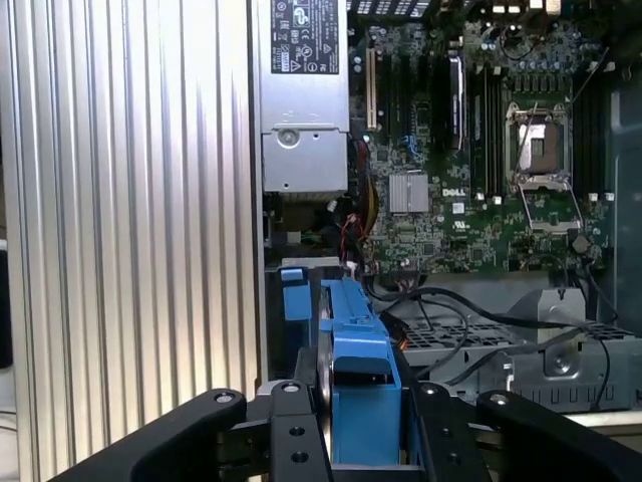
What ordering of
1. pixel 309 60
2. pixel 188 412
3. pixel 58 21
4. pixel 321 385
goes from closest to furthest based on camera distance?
pixel 188 412 < pixel 321 385 < pixel 309 60 < pixel 58 21

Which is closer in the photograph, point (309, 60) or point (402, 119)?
point (309, 60)

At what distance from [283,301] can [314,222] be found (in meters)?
0.15

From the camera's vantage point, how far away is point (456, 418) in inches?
3.96

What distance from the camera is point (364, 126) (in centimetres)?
43.9

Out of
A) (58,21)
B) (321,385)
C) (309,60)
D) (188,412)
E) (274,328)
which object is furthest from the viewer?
(58,21)

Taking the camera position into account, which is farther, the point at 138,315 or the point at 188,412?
the point at 138,315

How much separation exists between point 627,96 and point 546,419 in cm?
49.9

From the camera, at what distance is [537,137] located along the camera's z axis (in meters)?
0.46

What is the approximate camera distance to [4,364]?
50.0 centimetres

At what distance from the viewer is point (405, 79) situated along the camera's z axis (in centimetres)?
44.3

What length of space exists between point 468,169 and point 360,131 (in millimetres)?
133

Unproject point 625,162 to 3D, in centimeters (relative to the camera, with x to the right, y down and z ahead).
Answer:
(34.8, -9.6, 44.9)

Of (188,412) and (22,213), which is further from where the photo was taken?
(22,213)

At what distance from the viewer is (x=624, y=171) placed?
0.45 metres

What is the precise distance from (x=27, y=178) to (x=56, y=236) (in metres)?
0.07

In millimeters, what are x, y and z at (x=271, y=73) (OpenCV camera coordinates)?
(-37, -126, 289)

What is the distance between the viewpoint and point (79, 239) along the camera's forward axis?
0.45 meters

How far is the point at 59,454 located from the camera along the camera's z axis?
17.85 inches

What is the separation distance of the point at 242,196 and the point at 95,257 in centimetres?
18.1

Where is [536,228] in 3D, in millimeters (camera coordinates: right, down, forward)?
(233, -19, 428)

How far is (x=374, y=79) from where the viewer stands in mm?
428

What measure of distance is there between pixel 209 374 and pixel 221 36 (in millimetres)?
393
